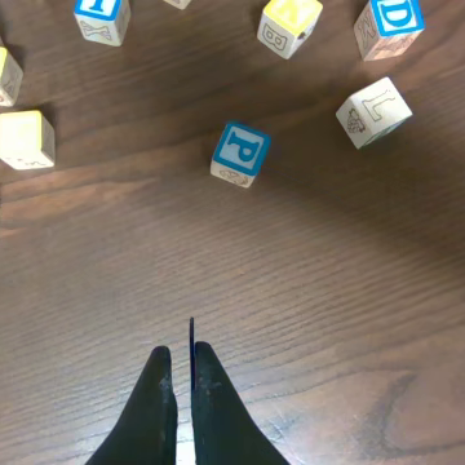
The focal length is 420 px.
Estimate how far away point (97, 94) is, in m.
0.310
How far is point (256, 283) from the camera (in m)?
0.284
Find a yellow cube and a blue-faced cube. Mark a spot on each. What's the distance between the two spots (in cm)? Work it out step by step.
Yellow cube: pixel (25, 128), depth: about 27.5 cm
Blue-faced cube: pixel (98, 27), depth: about 29.7 cm
Offset in the image plane: about 8.9 cm
Depth offset = 29.7 - 27.5 = 2.2 cm
Total distance = sqrt(offset in the image plane^2 + depth offset^2) = sqrt(8.9^2 + 2.2^2) = 9.2 cm
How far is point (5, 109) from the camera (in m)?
0.311
